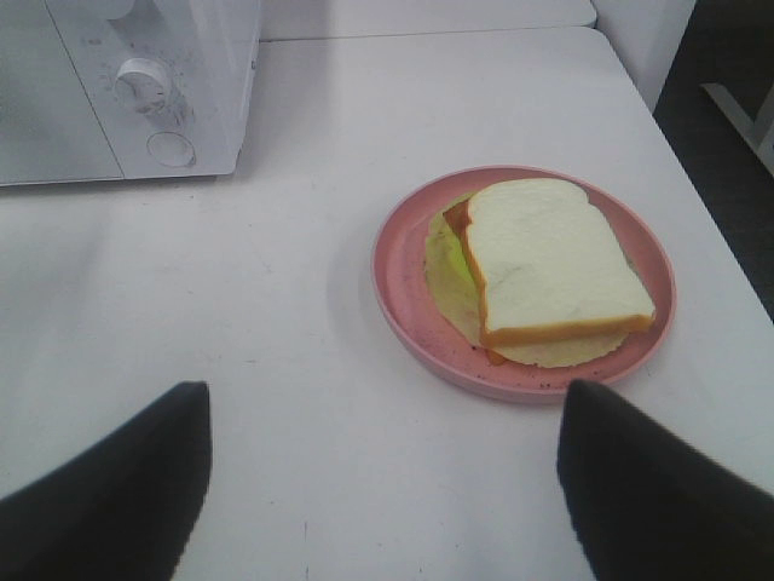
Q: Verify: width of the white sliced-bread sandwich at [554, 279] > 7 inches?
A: Nope.
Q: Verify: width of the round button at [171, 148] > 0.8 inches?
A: Yep.
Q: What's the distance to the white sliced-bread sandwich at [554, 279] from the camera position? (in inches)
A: Approximately 15.7 inches.
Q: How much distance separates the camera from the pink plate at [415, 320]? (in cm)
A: That's 43.1 centimeters.
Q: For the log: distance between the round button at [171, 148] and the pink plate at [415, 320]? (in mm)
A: I get 244 millimeters.
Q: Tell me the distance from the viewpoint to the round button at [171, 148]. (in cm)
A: I'd say 49.2 centimeters.
